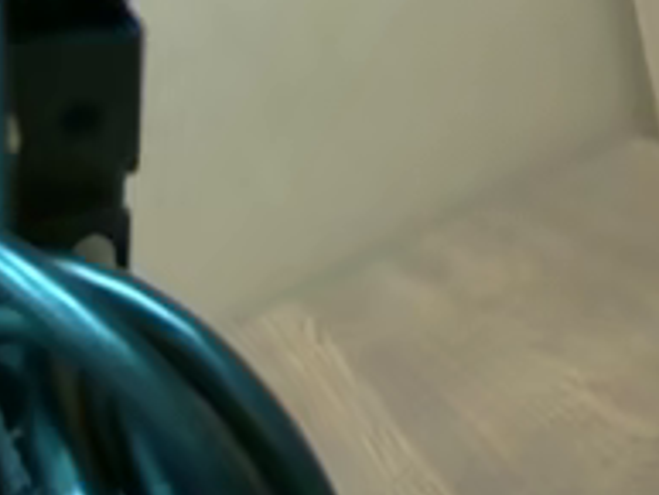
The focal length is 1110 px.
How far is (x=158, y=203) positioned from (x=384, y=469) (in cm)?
39.0

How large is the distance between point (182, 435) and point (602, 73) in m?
1.05

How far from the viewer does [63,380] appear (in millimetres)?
100

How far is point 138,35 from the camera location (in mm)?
173

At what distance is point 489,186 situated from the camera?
108.9 centimetres

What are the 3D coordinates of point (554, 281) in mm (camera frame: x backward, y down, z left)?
(-867, 28, -178)

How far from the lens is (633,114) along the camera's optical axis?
1.11 m

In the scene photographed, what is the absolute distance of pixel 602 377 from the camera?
0.71 meters

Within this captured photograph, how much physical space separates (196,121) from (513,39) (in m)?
0.30

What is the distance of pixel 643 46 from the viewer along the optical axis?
1029 mm

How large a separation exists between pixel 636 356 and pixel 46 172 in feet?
1.98

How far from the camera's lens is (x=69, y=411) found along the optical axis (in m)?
0.10

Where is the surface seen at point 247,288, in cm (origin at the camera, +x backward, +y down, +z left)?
(-105.0, 4.1, 7.5)

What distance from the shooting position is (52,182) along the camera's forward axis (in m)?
0.18

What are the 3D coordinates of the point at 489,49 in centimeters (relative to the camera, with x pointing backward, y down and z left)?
(-105.1, -18.1, -15.1)

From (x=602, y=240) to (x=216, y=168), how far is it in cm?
34.5

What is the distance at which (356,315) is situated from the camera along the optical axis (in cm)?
95.5
